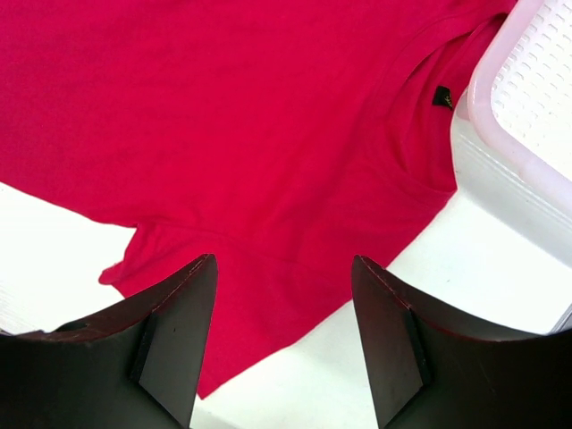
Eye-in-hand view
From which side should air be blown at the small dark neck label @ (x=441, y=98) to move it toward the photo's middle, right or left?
right

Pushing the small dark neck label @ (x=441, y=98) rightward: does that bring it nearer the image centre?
no

